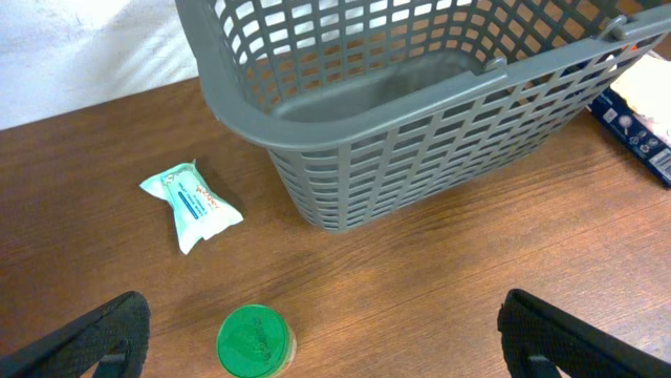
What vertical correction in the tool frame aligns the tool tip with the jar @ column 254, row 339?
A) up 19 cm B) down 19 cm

B

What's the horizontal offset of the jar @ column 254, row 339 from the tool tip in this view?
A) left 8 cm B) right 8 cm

A

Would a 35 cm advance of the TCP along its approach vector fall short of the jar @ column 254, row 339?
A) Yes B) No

B

